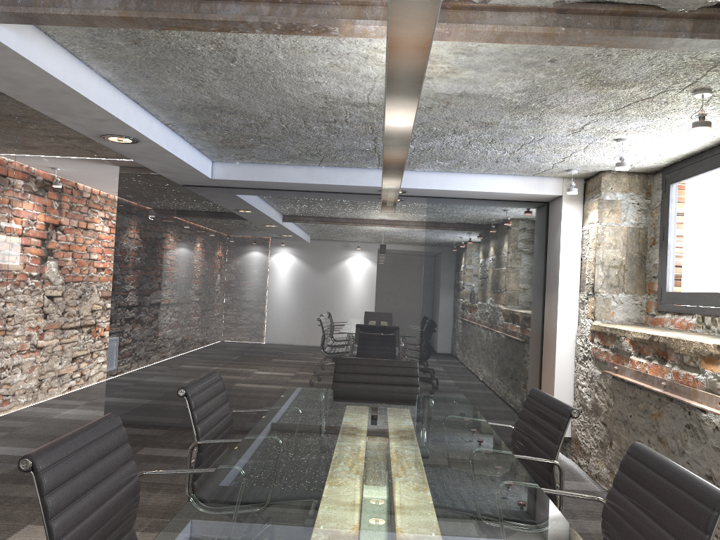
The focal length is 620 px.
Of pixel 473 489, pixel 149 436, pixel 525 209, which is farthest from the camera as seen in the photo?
pixel 525 209

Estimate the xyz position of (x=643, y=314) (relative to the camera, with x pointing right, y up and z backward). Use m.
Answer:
(1.98, -0.31, -4.35)

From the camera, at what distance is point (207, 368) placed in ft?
17.0

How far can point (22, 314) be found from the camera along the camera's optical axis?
392 centimetres

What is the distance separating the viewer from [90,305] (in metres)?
4.85

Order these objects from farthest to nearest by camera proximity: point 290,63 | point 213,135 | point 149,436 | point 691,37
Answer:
point 149,436, point 213,135, point 290,63, point 691,37

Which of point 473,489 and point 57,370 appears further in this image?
point 57,370

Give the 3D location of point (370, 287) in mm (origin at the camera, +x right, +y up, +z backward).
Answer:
(90, -143, -5161)

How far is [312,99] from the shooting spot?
3.07 m

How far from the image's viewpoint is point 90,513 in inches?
59.5

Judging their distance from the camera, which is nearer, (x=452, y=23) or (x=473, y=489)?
(x=473, y=489)

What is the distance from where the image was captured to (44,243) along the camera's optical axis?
4142 mm

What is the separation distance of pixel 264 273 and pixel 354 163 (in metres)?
1.25

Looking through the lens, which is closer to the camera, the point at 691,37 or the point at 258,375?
the point at 691,37

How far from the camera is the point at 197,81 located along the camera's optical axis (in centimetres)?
288

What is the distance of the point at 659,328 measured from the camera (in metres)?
4.08

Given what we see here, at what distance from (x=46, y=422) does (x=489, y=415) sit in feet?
10.9

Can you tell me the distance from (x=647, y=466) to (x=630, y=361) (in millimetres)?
2147

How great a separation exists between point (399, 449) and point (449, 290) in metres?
3.14

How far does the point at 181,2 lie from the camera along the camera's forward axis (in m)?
2.02

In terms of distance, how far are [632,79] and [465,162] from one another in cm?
183

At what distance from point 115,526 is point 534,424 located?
5.31 ft

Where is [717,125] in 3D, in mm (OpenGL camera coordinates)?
(1812, 732, -3160)
